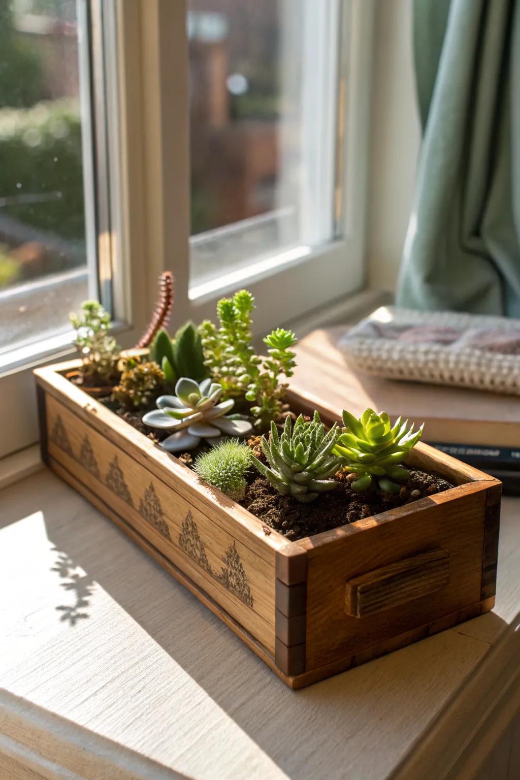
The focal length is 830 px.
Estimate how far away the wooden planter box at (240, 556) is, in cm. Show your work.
Endpoints: (43, 460), (497, 568)
Physical size ≈ 34.8 cm
Apparent size = sqrt((497 - 43)^2 + (568 - 460)^2) = 467 px
Depth = focal length * physical size / apparent size = 830 * 34.8 / 467 = 61.9 cm
